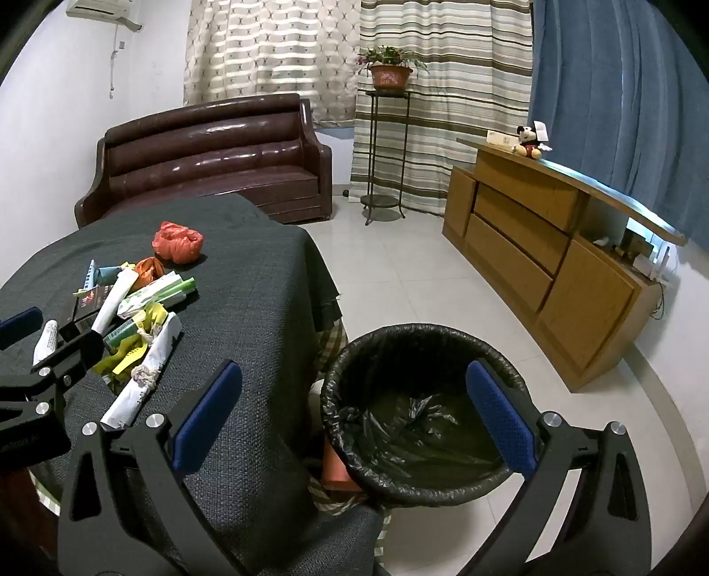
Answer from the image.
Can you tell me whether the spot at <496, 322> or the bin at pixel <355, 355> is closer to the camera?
the bin at pixel <355, 355>
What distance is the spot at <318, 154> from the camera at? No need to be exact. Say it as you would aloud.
one hundred sixty-three centimetres
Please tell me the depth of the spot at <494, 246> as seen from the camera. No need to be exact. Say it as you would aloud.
one hundred twenty centimetres
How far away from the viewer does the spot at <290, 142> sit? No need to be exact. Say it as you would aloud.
one hundred ninety-two centimetres
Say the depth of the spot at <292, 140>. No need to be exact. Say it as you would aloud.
one hundred ninety-three centimetres
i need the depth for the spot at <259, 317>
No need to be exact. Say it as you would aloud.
twenty-two centimetres
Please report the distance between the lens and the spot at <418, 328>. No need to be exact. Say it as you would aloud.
thirty-six centimetres
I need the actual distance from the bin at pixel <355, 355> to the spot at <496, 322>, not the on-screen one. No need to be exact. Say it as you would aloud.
ninety-seven centimetres
